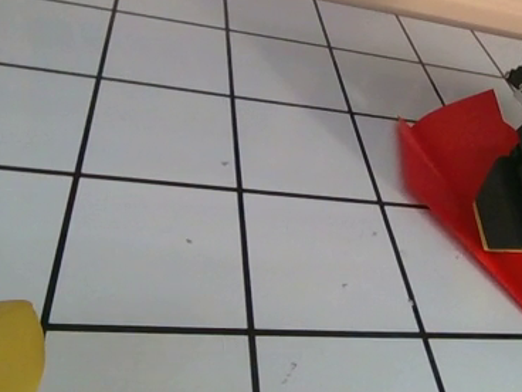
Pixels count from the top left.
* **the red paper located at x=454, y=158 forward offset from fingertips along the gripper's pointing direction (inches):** 12
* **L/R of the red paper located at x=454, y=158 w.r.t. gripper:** right
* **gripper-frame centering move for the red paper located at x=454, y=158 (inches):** right 4 and down 5
